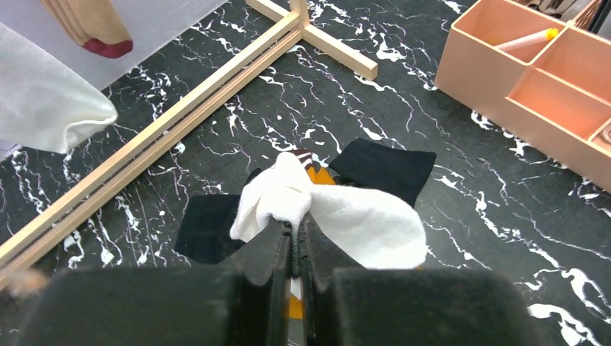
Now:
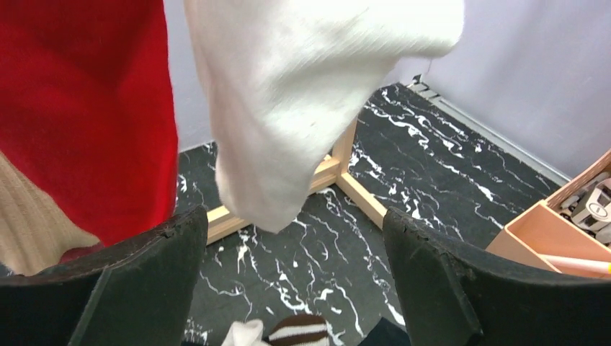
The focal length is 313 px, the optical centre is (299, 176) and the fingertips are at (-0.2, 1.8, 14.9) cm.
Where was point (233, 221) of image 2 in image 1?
[217, 95]
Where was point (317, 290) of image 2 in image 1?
[301, 132]
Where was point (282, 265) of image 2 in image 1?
[268, 121]
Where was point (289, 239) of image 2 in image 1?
[270, 99]
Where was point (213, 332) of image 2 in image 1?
[225, 183]
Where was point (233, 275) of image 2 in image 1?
[229, 139]
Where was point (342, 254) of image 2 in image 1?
[318, 98]
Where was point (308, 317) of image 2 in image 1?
[298, 151]
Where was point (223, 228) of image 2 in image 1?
[209, 104]
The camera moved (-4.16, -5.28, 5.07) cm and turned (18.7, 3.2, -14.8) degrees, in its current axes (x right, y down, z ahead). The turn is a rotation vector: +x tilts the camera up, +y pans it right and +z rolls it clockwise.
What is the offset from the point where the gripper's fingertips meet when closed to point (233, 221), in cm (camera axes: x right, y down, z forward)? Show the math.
In image 1: (217, 95)
Lens distortion: small
Without the rotation = (217, 95) rotated by (-18.7, -3.2, 14.8) degrees = (212, 178)
Disparity in y = 178 − 221 = -43 px
Pixels from centre = 178 − 176 = 2 px
Depth = (focal length × move down − pixels from centre × move ahead) / disparity = (313 × (-5.28) − 2 × 5.07) / (-43) = (-1652.64 − 10.14) / (-43) = -1662.78 / (-43) = 38.7 cm
Right of the camera ≈ -8.3 cm
Down from the camera ≈ 5.6 cm
Offset = (right, down, depth) − fingertips = (-8.3, 5.6, 38.7) − (-0.2, 1.8, 14.9) = (-8.1, 3.8, 23.8) cm
Between the fingers? no
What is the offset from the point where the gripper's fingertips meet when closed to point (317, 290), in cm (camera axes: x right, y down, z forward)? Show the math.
In image 1: (301, 132)
Lens distortion: small
Without the rotation = (301, 132) rotated by (-18.7, -3.2, 14.8) degrees = (281, 234)
Disparity in y = 234 − 290 = -56 px
Pixels from centre = 234 − 176 = 58 px
Depth = (focal length × move down − pixels from centre × move ahead) / disparity = (313 × (-5.28) − 58 × 5.07) / (-56) = (-1652.64 − 294.06) / (-56) = -1946.7 / (-56) = 34.8 cm
Right of the camera ≈ 2.0 cm
Down from the camera ≈ 12.9 cm
Offset = (right, down, depth) − fingertips = (2.0, 12.9, 34.8) − (-0.2, 1.8, 14.9) = (2.2, 11.1, 19.9) cm
Between the fingers? no
